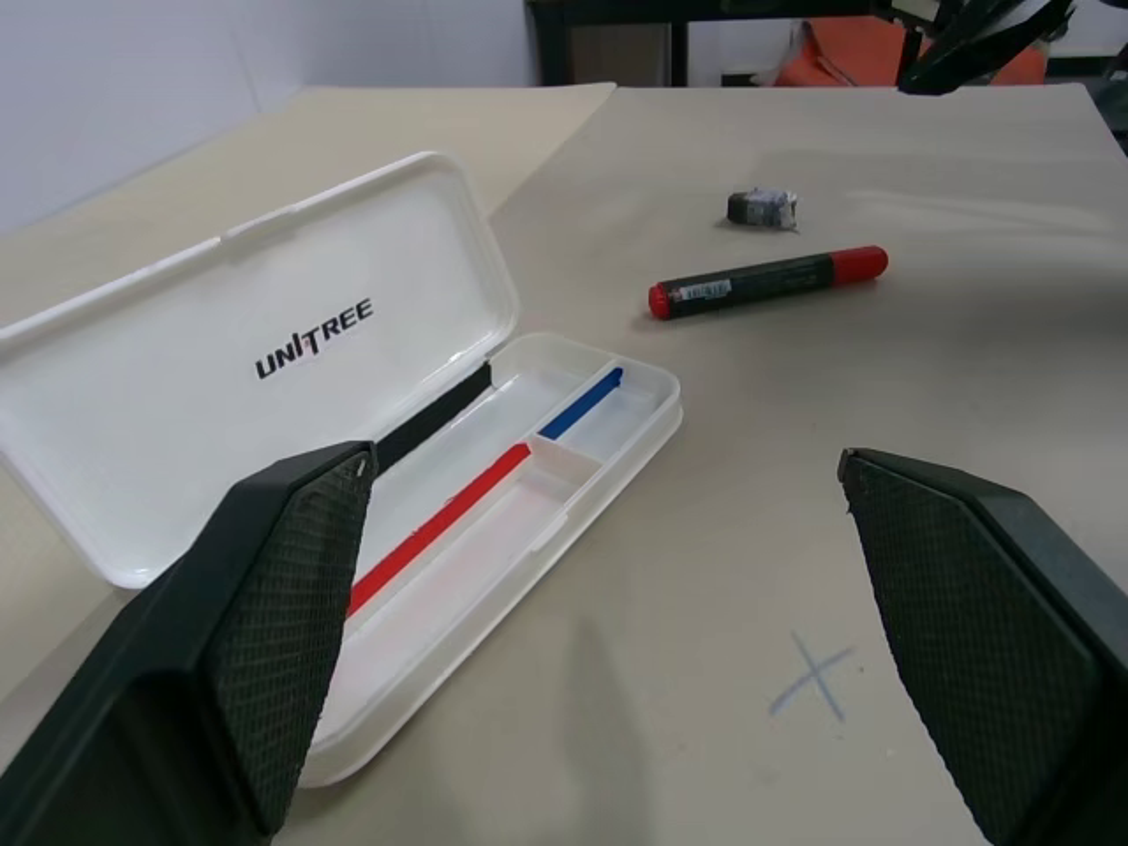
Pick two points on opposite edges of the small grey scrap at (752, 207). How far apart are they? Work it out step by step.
Actual size ≈ 3.9 cm
Endpoints: (728, 205), (795, 211)
Size in pixels = √((795 − 728)² + (211 − 205)²) = 67 px
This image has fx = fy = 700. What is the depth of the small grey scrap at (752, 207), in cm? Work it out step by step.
Depth = focal length × actual size / size in pixels = 700 × 3.9 / 67 = 40.7 cm
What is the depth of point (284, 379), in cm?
23.3
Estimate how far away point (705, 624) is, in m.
0.211
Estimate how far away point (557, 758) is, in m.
0.184
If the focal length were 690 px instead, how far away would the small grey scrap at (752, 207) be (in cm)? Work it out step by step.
Depth = focal length × actual size / size in pixels = 690 × 3.9 / 67 = 40.2 cm
